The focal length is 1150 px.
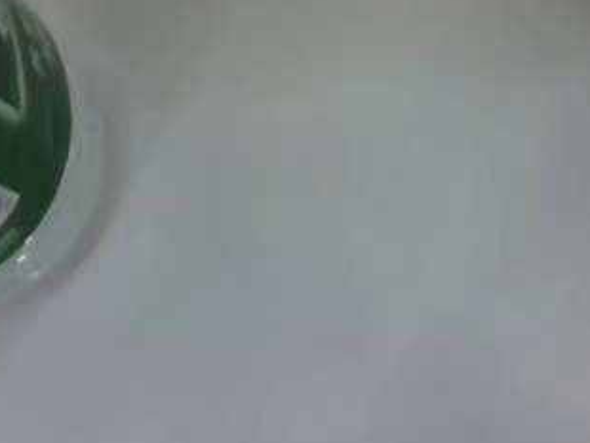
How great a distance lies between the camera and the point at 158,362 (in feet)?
0.69

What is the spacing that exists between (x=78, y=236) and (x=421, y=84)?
6.9 cm

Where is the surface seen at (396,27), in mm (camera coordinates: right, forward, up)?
(19, 216, 36)

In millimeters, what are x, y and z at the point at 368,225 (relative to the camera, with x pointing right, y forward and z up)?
(13, 210, -1)

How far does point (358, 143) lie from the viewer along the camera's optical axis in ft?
0.70

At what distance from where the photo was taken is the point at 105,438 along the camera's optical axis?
209 mm

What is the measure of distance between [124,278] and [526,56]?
8.5 centimetres

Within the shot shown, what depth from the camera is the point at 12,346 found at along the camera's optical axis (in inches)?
8.44

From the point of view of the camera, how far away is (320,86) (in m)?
0.22

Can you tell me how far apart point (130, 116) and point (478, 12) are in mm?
68

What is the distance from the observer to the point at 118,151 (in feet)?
0.72

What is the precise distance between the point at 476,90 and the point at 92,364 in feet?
0.28

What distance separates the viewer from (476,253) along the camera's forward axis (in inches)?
8.11

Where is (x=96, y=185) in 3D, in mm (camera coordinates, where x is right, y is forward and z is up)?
(-35, 206, 6)

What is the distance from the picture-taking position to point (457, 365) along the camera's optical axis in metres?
0.20

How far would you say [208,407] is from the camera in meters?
0.21

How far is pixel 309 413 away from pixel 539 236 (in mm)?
52

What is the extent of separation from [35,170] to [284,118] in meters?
0.06
